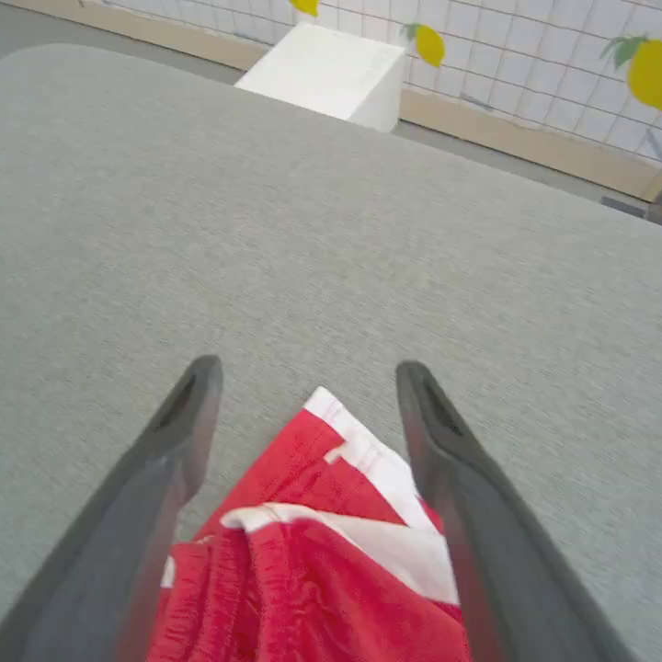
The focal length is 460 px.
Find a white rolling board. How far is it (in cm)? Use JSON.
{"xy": [331, 72], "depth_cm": 76.6}
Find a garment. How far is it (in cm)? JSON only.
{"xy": [311, 577], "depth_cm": 19.4}
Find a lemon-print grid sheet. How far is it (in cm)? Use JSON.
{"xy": [527, 70], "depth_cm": 69.9}
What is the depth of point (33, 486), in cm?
24.8
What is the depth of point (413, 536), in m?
0.206
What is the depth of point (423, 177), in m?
0.343
